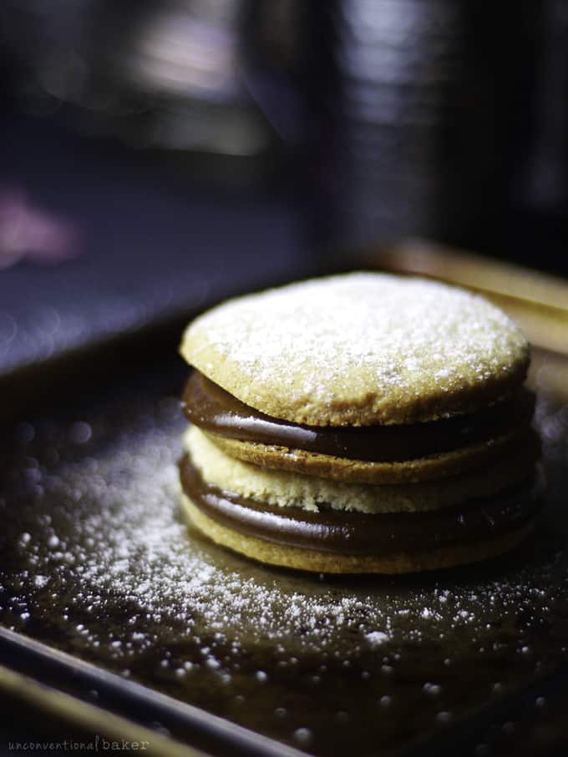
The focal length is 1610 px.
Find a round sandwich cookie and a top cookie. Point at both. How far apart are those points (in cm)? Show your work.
Round sandwich cookie: pixel (360, 426), depth ≈ 26.6 cm
Top cookie: pixel (359, 350), depth ≈ 27.5 cm
Difference across the image ≈ 1.3 cm
Depth difference = 27.5 - 26.6 = 0.9 cm
Distance = √(difference across the image² + depth difference²) = √(1.3² + 0.9²) = 1.6 cm
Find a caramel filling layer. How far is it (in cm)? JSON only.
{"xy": [362, 524], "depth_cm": 27.2}
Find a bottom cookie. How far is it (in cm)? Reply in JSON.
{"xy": [347, 560], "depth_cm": 27.4}
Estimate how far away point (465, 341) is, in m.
0.282
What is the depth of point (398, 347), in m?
0.277
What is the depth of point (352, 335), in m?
0.281
